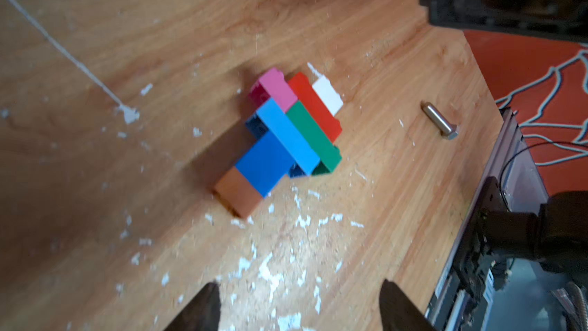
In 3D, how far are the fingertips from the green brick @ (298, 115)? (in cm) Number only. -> 13.2
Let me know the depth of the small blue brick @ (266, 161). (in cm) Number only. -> 17.7
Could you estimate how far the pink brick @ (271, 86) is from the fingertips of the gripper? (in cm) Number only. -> 14.3
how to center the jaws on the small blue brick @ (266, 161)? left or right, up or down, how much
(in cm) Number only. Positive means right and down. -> [-2.3, -0.8]
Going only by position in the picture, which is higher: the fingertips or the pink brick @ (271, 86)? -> the pink brick @ (271, 86)
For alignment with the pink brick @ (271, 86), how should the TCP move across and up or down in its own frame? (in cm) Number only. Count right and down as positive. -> [-2.1, -5.4]
